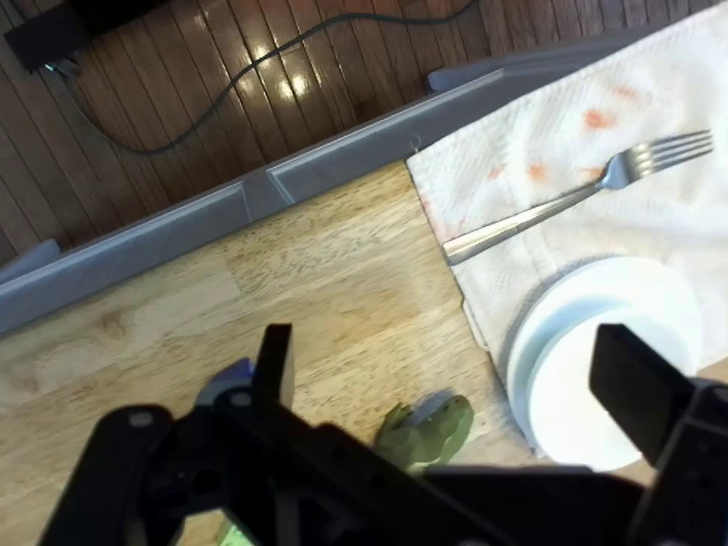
Distance (the point at (x=77, y=387), the point at (x=85, y=494)) (centimetres) ... 33.1
the point at (x=439, y=192) distance from lens (centimetres) ... 38.9
sensor-to-point at (x=200, y=302) distance (centimetres) ... 37.7
